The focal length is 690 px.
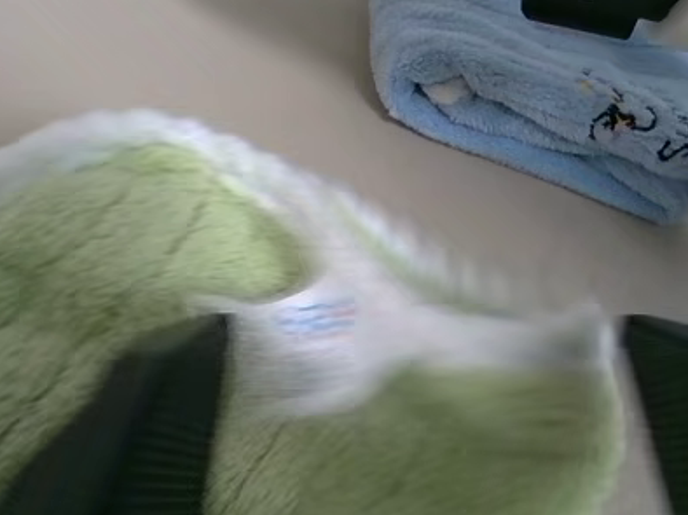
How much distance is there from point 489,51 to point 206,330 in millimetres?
179

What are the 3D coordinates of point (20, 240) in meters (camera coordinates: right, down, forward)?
(-0.048, -0.003, 0.102)

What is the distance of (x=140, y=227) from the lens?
110 millimetres

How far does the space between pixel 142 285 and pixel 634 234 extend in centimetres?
23.0

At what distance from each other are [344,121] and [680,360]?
0.170 metres

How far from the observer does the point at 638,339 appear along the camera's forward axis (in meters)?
0.104

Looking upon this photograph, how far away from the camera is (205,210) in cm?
11.7

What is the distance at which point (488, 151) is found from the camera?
0.264m

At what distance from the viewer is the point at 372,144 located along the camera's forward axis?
0.240 m

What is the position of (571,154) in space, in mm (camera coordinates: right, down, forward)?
(90, -41, 273)

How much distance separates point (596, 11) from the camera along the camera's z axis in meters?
0.162

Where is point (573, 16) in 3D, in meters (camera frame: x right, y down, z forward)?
(0.055, -0.058, 0.165)

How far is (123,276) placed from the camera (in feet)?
0.346

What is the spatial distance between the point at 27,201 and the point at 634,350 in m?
0.095

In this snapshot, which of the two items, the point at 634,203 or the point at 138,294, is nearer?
the point at 138,294

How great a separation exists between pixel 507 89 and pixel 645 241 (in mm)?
92

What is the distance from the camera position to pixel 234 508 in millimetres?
97

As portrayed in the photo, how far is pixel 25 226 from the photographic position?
10.3 centimetres
